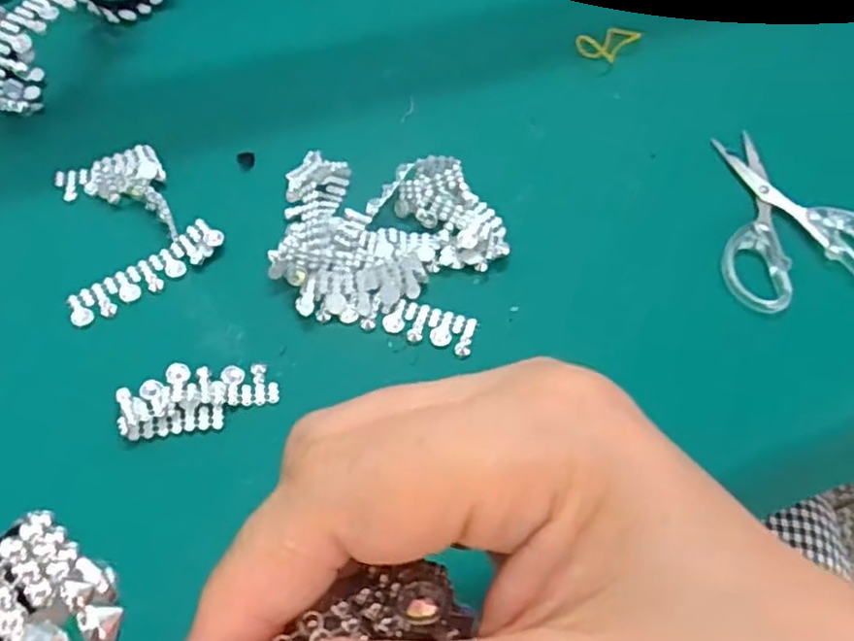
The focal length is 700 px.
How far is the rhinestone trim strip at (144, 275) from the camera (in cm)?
35.5
